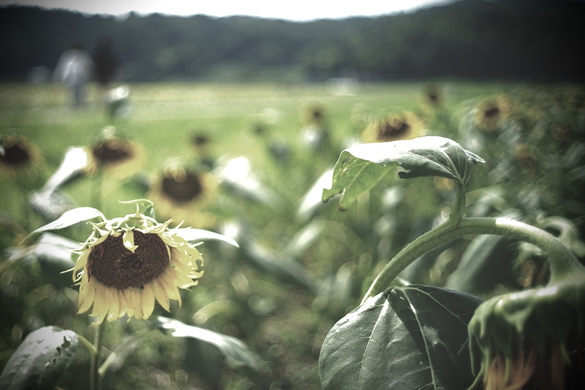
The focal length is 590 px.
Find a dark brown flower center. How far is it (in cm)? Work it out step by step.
Location: (128, 262)
Edge pixels: (87, 268), (168, 254)
Size in the image = sqrt((168 - 87)^2 + (268 - 254)^2) = 82 px
Physical size: about 10.9 cm
Depth = focal length * physical size / size in the image = 590 * 10.9 / 82 = 78.4 cm
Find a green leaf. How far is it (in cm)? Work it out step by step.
Location: (402, 155)
Edge pixels: (323, 189), (478, 156)
Size in the image = sqrt((478 - 323)^2 + (189 - 156)^2) = 158 px
Physical size: about 18.4 cm
Depth = focal length * physical size / size in the image = 590 * 18.4 / 158 = 68.7 cm
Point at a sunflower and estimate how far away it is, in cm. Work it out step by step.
Location: (134, 267)
Edge pixels: (74, 281), (198, 250)
Size in the image = sqrt((198 - 74)^2 + (281 - 250)^2) = 128 px
Physical size: about 17.0 cm
Depth = focal length * physical size / size in the image = 590 * 17.0 / 128 = 78.4 cm
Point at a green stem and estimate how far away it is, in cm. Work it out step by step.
Location: (458, 205)
Edge pixels: (454, 226), (461, 183)
Size in the image = sqrt((461 - 454)^2 + (226 - 183)^2) = 44 px
Physical size: about 5.2 cm
Depth = focal length * physical size / size in the image = 590 * 5.2 / 44 = 69.7 cm
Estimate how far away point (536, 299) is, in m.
0.55
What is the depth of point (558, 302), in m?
0.55
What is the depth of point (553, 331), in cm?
54.5
